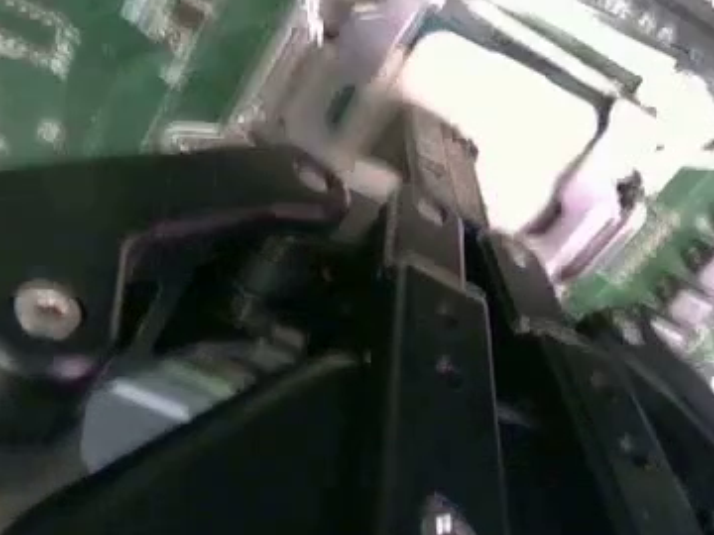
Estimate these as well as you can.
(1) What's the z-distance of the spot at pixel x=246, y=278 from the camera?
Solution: 0.108 m
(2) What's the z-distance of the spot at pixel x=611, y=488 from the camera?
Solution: 0.080 m
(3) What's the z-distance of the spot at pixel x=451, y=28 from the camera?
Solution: 0.143 m
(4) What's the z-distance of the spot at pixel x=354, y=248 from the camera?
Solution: 0.115 m
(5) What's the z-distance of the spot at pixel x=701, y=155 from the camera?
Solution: 0.164 m
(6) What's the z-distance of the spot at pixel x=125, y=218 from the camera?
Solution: 0.087 m
